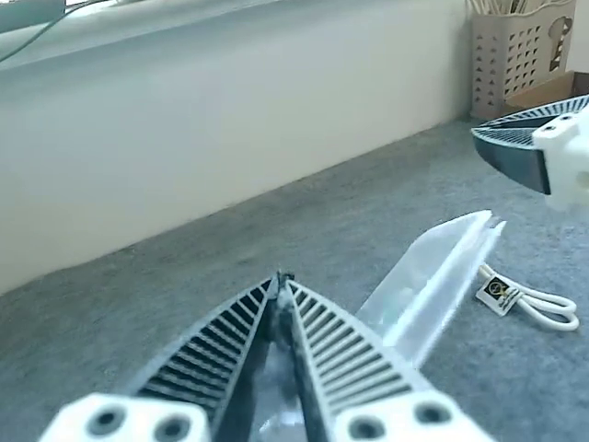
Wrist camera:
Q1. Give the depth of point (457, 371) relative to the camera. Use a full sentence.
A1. As far as I can tell, point (457, 371) is 32 cm from the camera.

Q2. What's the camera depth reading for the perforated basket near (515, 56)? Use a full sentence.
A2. The depth of the perforated basket near (515, 56) is 64 cm.

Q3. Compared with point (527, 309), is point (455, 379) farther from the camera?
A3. No

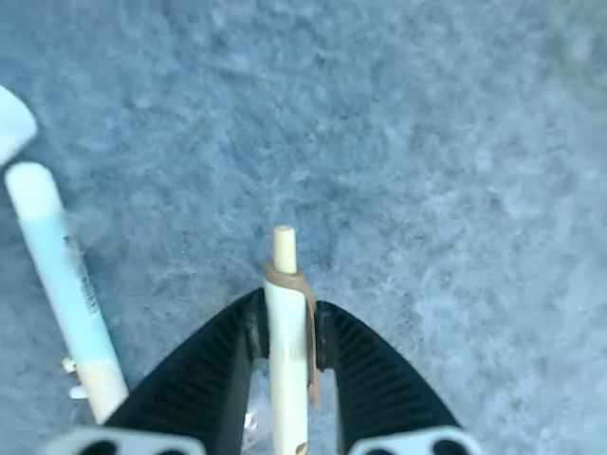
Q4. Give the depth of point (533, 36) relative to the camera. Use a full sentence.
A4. As far as I can tell, point (533, 36) is 11 cm from the camera.

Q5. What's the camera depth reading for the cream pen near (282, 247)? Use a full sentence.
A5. The depth of the cream pen near (282, 247) is 12 cm.

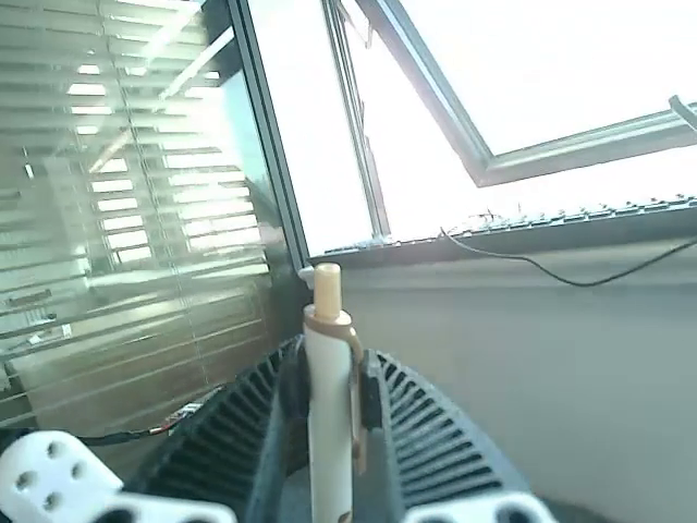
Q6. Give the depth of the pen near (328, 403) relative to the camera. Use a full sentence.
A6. As far as I can tell, the pen near (328, 403) is 13 cm from the camera.

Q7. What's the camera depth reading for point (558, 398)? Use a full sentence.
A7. The depth of point (558, 398) is 48 cm.

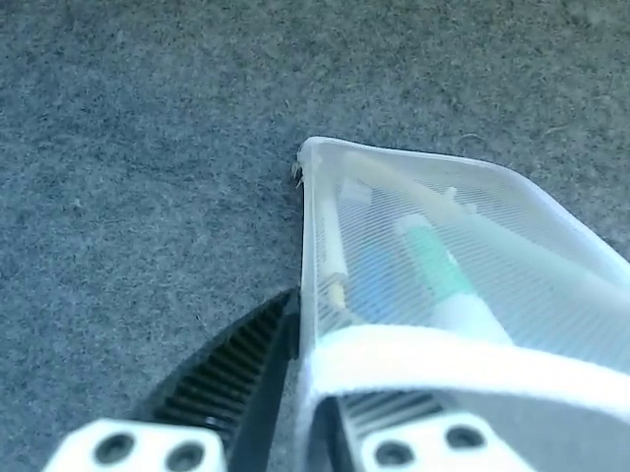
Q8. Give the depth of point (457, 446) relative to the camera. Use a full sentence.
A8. As far as I can tell, point (457, 446) is 8 cm from the camera.

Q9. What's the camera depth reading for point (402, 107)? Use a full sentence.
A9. The depth of point (402, 107) is 29 cm.

